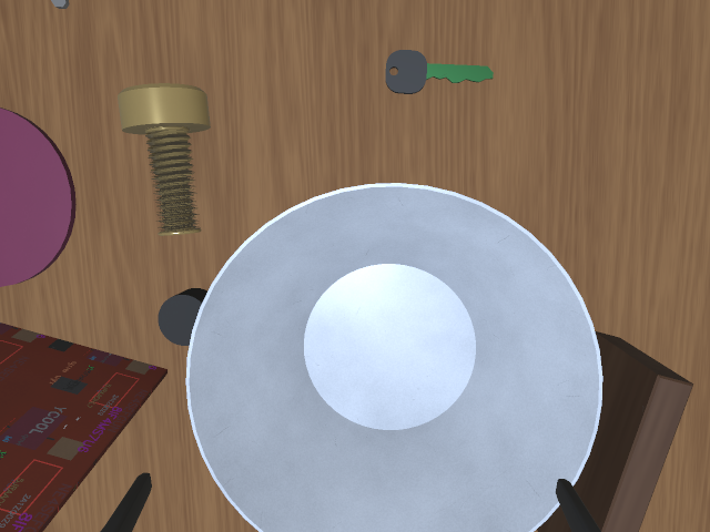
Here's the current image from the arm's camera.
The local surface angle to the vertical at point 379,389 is 90 degrees.
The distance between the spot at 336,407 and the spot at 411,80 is 163 mm.
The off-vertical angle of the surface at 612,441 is 0 degrees.
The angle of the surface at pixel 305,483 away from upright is 32 degrees.
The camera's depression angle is 81 degrees.
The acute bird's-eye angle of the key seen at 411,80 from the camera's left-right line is 3 degrees.
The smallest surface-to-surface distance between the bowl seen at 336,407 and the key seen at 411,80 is 67 mm.
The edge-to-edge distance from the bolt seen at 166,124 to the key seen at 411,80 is 82 mm.
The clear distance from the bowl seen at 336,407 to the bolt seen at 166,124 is 42 mm.
